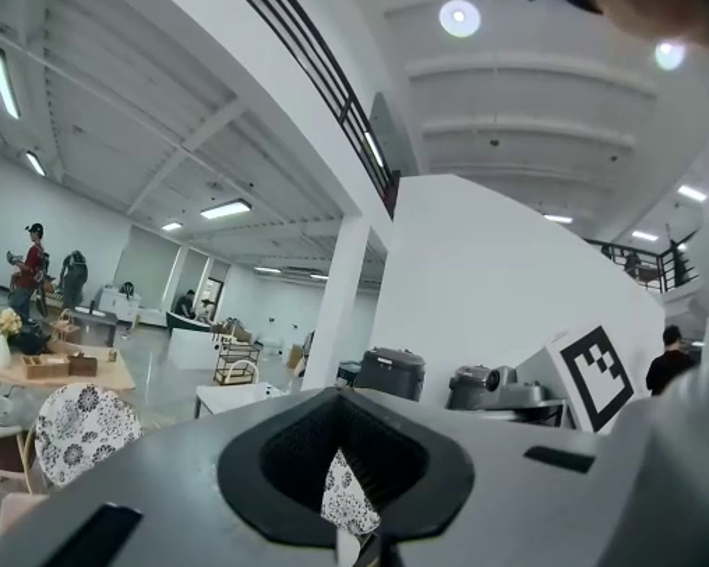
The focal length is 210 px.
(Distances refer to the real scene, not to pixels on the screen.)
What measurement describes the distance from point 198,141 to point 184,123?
0.306 m

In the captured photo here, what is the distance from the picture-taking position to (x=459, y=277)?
8.387 feet

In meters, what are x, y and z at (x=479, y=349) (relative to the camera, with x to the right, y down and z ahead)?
(1.477, 0.767, 2.257)

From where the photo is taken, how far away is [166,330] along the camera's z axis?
4.629 meters

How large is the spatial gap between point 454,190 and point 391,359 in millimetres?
2590

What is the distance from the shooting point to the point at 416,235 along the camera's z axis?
2.911m

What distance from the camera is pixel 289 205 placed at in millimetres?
2698

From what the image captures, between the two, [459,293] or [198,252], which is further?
[198,252]

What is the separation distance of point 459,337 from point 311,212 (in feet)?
8.196

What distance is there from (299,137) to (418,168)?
3.980 meters

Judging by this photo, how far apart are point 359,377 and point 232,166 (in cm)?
264.5

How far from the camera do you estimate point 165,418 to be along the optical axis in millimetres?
1510

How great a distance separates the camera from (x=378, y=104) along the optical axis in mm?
3304

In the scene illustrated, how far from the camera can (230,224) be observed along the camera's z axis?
3687 millimetres

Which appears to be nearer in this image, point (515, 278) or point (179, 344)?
point (515, 278)

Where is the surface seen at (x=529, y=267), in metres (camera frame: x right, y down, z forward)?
(2.207, -0.208, 2.280)

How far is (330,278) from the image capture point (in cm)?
207.0

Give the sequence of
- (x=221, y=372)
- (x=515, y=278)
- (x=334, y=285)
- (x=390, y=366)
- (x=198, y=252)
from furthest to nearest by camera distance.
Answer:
(x=198, y=252)
(x=221, y=372)
(x=515, y=278)
(x=334, y=285)
(x=390, y=366)

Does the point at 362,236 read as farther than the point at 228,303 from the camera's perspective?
No

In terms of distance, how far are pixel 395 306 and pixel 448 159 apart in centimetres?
459.8

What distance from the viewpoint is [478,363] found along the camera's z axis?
221.7 centimetres

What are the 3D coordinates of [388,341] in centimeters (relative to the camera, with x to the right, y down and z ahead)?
(44.6, 74.3, 265.2)

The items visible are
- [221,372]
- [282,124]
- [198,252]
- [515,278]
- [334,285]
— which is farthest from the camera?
[198,252]
